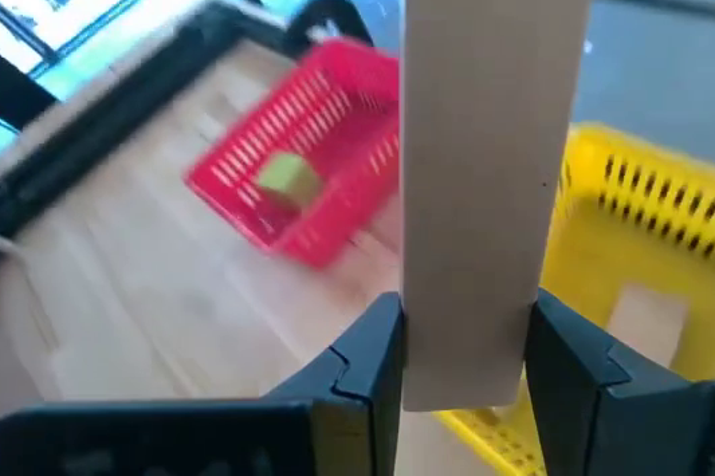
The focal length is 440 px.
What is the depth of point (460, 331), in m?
0.09
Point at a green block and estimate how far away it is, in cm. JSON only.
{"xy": [289, 179], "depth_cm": 29.7}
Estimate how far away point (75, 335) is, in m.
0.32
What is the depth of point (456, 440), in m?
0.22
